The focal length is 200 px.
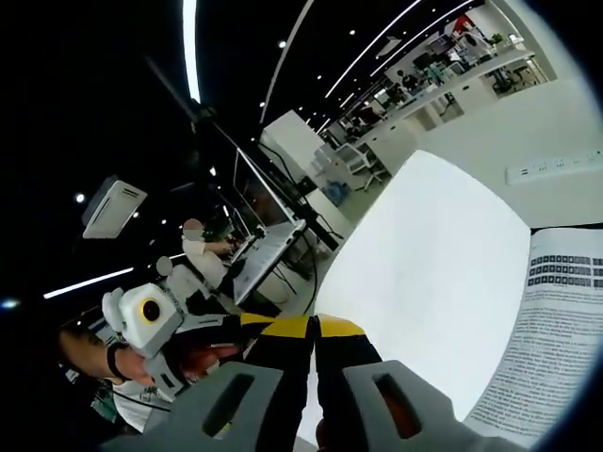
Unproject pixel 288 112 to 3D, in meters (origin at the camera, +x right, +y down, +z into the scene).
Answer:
(-0.514, -2.968, 4.364)

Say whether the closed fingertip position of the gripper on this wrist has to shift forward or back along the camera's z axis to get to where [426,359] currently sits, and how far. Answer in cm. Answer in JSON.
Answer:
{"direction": "forward", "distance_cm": 2.5}

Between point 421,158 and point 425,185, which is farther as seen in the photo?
point 421,158

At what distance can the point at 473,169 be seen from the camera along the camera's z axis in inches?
12.51

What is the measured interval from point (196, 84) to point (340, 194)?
10.403 feet

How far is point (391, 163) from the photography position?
2.563m

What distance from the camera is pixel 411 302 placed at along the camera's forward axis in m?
0.236

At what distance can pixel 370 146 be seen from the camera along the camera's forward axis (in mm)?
2652

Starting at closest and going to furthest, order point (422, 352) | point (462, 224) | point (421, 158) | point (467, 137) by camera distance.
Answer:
point (422, 352)
point (462, 224)
point (467, 137)
point (421, 158)

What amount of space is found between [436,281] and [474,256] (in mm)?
64

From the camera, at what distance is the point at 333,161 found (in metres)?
3.548

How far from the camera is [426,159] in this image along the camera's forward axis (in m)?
0.561

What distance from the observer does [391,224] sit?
17.55 inches

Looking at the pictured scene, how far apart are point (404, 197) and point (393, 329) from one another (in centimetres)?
38.4

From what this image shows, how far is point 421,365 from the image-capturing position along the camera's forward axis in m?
0.148

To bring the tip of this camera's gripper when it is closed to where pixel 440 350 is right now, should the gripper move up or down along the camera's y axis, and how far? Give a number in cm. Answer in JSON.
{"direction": "down", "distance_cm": 6.4}

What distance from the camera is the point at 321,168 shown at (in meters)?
4.024

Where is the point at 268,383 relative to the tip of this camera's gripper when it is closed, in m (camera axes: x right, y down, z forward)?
(-0.017, -0.014, -0.078)

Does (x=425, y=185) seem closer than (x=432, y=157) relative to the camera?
Yes

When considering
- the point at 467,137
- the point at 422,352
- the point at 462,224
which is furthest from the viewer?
the point at 467,137

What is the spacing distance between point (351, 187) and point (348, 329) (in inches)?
148.98

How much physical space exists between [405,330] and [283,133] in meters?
4.782

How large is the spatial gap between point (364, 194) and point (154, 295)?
333.3 cm

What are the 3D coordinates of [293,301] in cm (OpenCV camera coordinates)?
(-4.3, 19.4, 51.6)

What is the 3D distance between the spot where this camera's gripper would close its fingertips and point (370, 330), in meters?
0.174

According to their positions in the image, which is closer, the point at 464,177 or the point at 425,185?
the point at 464,177

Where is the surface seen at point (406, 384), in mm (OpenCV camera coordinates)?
(31, 50, 44)
